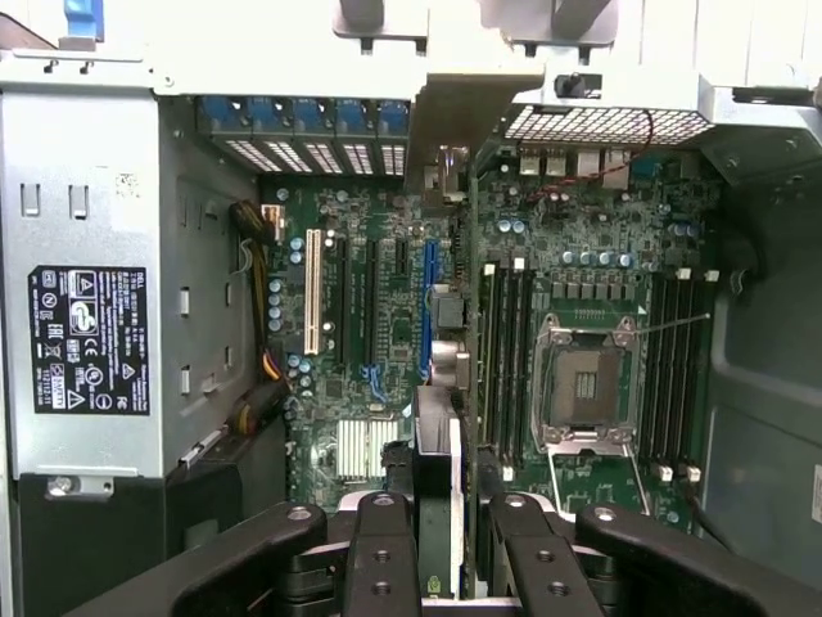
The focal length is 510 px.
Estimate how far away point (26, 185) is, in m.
0.209
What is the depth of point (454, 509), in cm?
12.1
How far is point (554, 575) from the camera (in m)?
0.079
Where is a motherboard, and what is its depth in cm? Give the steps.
Position in the image: (588, 307)
Edges: (269, 322), (708, 342)
Size in the image = √((708 - 269)² + (342 - 322)²) = 439 px
True size ≈ 31.6 cm
Depth = focal length · true size / size in the image = 510 · 31.6 / 439 = 36.7 cm
